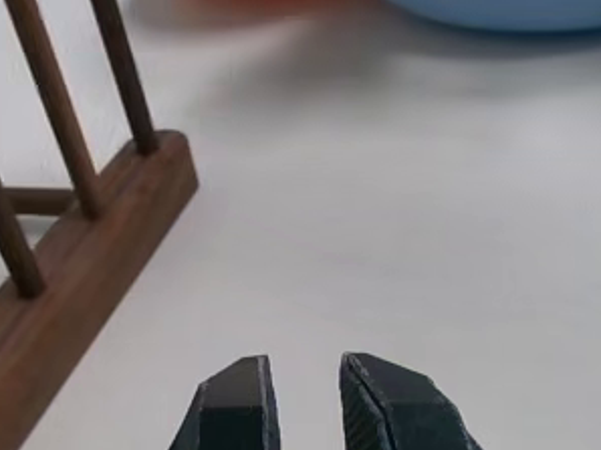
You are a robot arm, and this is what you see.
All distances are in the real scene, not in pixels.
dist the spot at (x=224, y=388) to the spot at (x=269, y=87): 258 mm
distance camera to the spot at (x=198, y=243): 249 mm
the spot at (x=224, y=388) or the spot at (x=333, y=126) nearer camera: The spot at (x=224, y=388)
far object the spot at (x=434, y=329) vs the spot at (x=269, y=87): The spot at (x=269, y=87)
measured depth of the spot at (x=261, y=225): 252 mm
